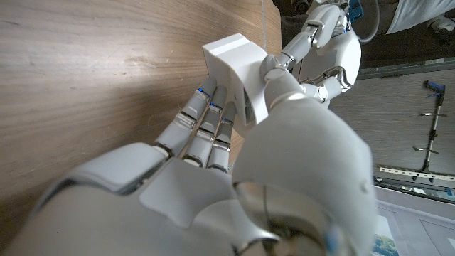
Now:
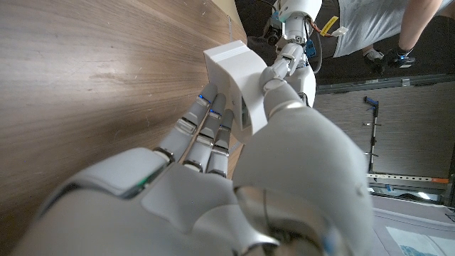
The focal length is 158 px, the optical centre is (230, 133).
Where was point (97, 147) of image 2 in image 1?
[133, 131]
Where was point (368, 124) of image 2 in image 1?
[427, 115]
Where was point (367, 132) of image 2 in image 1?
[425, 124]
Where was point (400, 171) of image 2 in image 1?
out of view
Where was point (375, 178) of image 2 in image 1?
[430, 179]
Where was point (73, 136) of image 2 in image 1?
[111, 120]
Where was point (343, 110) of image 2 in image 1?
[394, 97]
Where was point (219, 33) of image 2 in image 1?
[251, 11]
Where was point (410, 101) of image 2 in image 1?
out of view
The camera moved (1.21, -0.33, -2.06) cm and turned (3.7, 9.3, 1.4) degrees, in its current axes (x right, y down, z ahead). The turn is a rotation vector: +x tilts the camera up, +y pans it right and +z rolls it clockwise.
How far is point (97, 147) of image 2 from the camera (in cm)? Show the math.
Same point in image 1: (133, 131)
Lens distortion: small
With the camera's turn undone = (133, 131) rotated by (-3.7, -9.3, -1.4) degrees = (93, 145)
Disparity in x = 93 − 97 = -4 px, too small to triangulate
Estimated depth ≈ 20.8 cm
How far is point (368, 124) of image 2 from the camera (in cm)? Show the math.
Same point in image 1: (427, 115)
Lens distortion: small
With the camera's turn undone = (427, 115) rotated by (-3.7, -9.3, -1.4) degrees = (371, 124)
Disparity in x = 371 − 368 = 3 px, too small to triangulate
Estimated depth ≈ 165.7 cm
